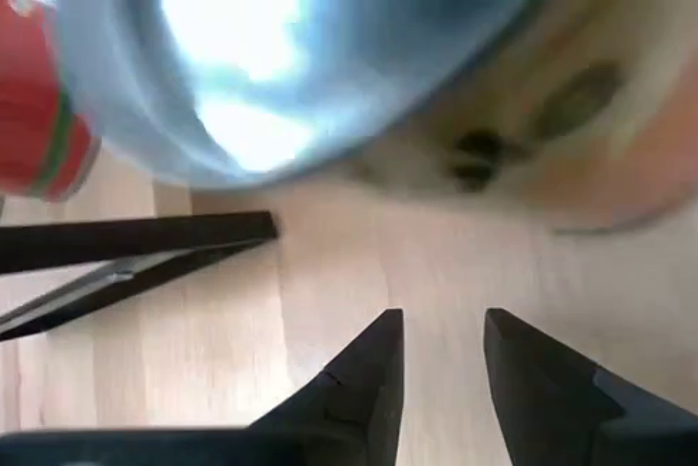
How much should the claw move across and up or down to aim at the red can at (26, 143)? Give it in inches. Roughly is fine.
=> left: 5, up: 2
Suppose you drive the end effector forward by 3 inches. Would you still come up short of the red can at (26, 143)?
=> Nope
